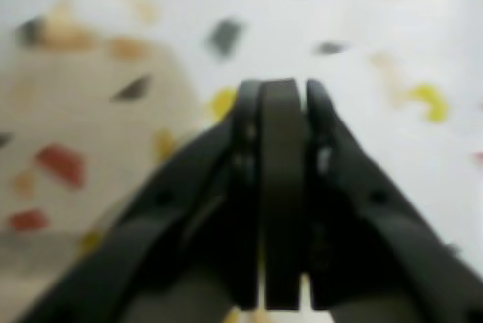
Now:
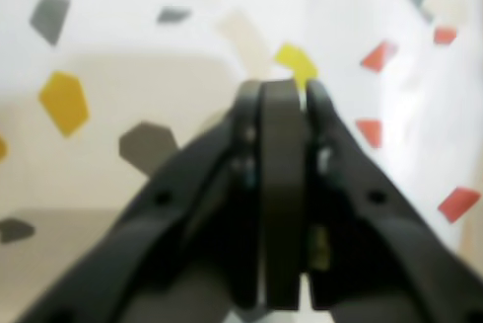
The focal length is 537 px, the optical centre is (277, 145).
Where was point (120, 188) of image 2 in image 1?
hidden
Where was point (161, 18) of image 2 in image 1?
[322, 49]
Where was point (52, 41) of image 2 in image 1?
[224, 60]
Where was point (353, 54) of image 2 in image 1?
[480, 96]
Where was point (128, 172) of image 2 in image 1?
hidden
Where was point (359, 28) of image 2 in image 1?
out of view
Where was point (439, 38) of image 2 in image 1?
out of view
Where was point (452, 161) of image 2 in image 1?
out of view
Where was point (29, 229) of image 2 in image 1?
hidden
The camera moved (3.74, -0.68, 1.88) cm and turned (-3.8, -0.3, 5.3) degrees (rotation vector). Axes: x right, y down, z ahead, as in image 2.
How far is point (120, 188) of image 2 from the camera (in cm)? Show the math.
In image 1: hidden, so can't triangulate
Estimated depth ≈ 13.3 cm
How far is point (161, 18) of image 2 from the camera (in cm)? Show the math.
In image 1: (322, 49)
Lens distortion: small
With the camera's turn undone = (322, 49) rotated by (3.8, 0.3, -5.3) degrees = (315, 8)
Parallax in x = 315 - 161 = 154 px
Pixels from centre = 315 - 277 = 38 px
Depth = (focal length × move right - pixels from centre × move ahead) / parallax = (537 × 3.74 - 38 × 1.88) / 154 = (2008.38 - 71.44) / 154 = 1936.94 / 154 = 12.6 cm
